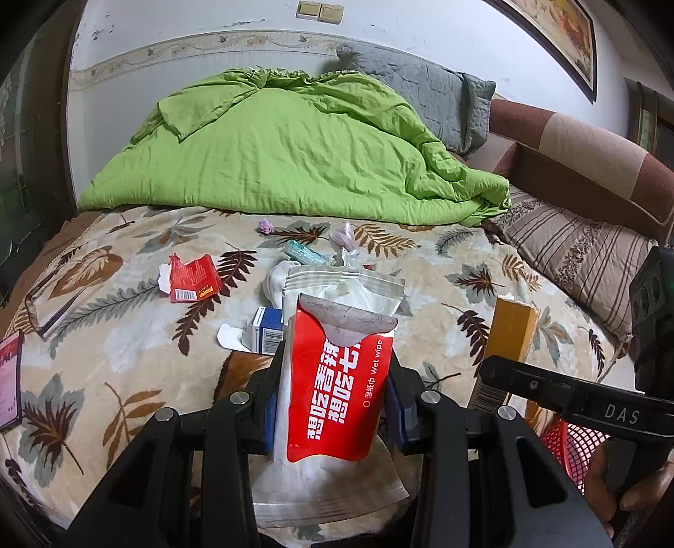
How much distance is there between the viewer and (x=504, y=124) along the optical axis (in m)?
0.78

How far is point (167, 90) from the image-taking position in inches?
23.83

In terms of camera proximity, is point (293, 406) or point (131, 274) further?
point (131, 274)

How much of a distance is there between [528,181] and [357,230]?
2.642ft

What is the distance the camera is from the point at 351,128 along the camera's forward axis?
0.67 m

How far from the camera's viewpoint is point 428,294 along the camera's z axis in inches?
15.72

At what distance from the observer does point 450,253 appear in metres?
0.55

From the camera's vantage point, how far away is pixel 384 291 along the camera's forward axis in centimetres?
10.8

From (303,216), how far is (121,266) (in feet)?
1.32

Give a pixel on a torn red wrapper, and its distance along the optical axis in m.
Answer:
(192,278), 0.330 m

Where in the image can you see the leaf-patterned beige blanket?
[105,337]

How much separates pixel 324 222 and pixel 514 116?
3.144 feet

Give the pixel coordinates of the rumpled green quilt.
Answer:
(295, 160)

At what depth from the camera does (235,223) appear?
0.50 metres

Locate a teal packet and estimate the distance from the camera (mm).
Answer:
(301, 252), 375 mm

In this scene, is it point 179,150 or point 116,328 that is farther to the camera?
point 179,150

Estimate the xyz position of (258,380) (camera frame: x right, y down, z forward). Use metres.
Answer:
(-0.029, 0.037, 0.088)

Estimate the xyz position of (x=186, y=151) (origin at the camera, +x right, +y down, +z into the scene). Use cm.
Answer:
(-36.1, -31.4, 49.5)

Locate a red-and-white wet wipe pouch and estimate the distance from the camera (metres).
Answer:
(337, 380), 0.089 metres

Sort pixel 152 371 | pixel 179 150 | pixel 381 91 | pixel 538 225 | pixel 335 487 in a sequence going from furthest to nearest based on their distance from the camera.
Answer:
pixel 381 91 > pixel 538 225 > pixel 179 150 > pixel 152 371 > pixel 335 487

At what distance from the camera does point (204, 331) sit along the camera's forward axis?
26.9cm

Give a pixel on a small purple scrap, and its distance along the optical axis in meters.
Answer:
[266,226], 0.483 meters

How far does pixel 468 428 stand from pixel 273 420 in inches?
2.52
